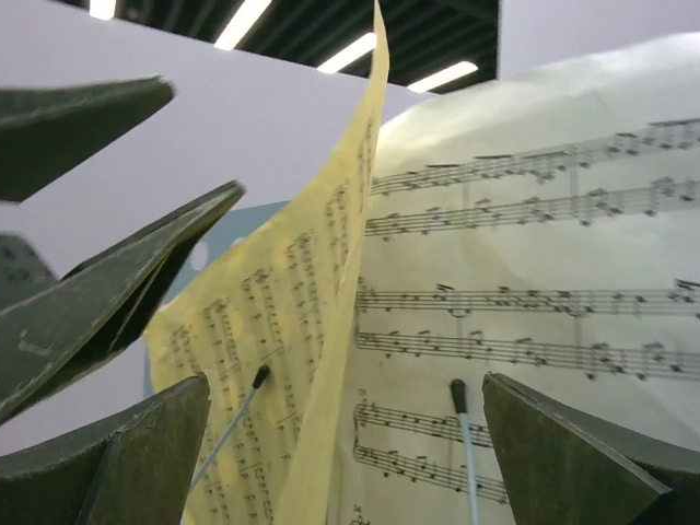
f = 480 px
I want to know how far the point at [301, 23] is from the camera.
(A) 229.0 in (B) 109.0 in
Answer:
B
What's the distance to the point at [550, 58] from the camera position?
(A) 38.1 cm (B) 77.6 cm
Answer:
B
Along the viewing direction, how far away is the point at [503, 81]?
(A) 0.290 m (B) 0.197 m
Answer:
B
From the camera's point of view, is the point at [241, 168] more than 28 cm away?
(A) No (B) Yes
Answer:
B
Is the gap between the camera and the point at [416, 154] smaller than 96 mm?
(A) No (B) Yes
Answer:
A
